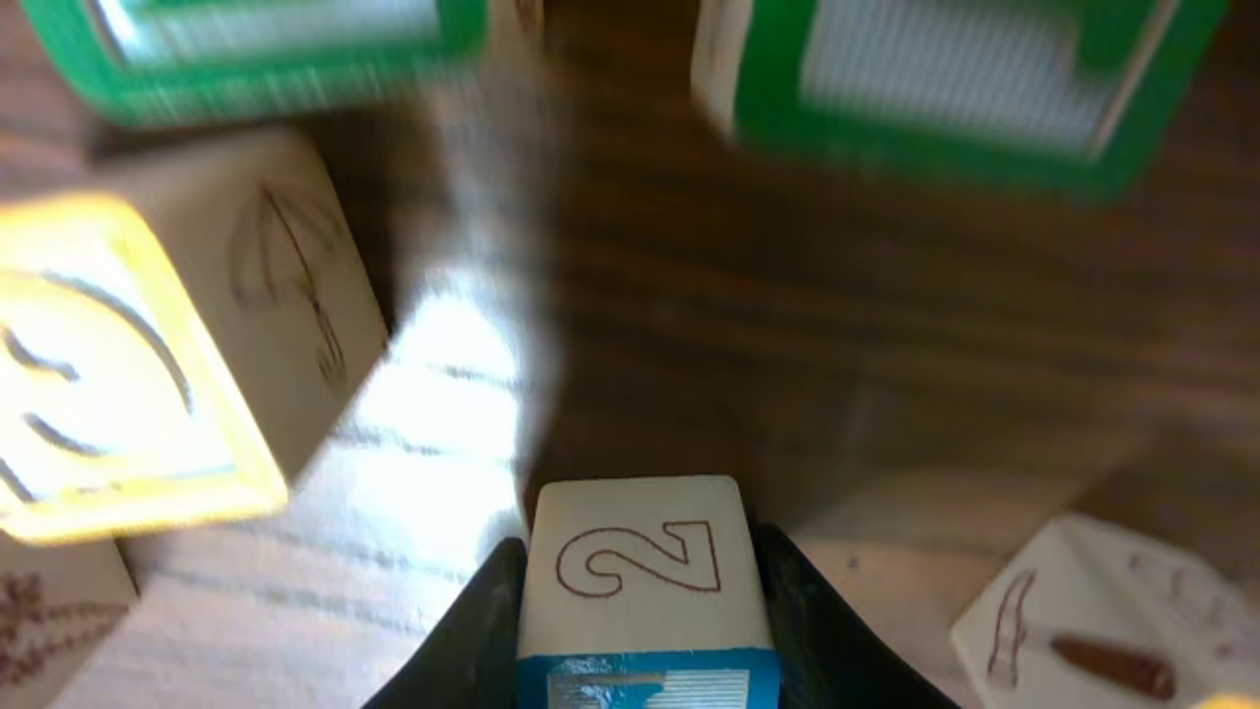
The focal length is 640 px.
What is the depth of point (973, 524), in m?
0.101
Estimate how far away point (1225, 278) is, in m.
0.082
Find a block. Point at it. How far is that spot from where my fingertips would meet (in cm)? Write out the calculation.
Where the fingertips would meet: at (622, 586), depth ≈ 9.5 cm
Block: at (644, 629), depth ≈ 7.4 cm
Forward = object depth − fingertip depth = 7.4 − 9.5 = -2.1 cm
Right of the fingertips ≈ 0.3 cm
Down from the fingertips ≈ -0.2 cm
Total distance = √(forward² + right² + down²) = √((-2.1)² + 0.3² + (-0.2)²) = 2.1 cm
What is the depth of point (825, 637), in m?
0.063
